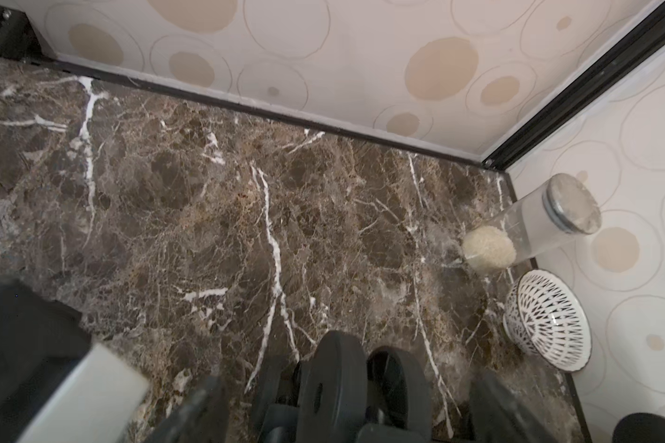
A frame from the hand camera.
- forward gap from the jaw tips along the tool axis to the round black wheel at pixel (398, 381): 3 cm
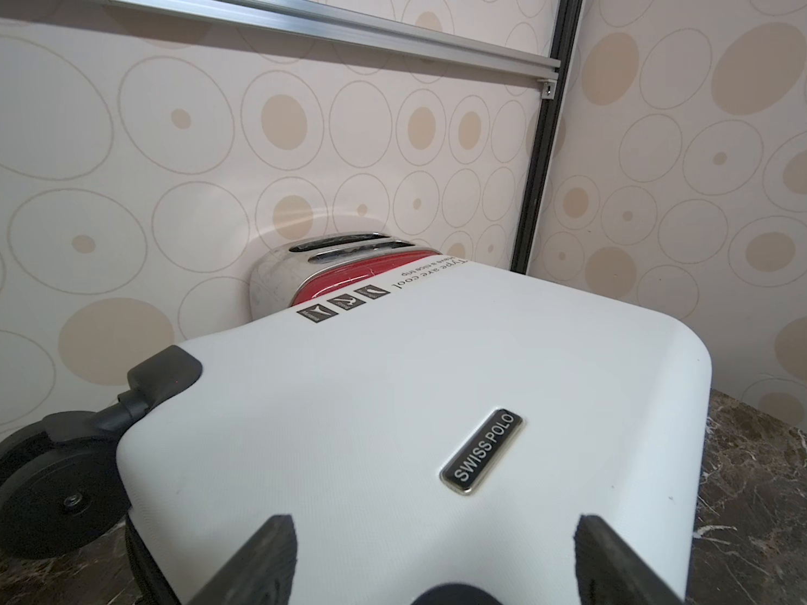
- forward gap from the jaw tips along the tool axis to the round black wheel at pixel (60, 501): 6 cm
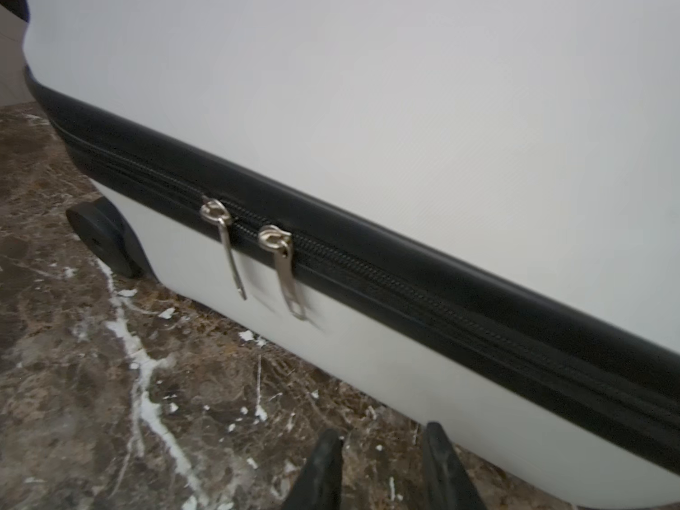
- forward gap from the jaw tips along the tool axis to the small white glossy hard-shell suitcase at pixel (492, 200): 2 cm
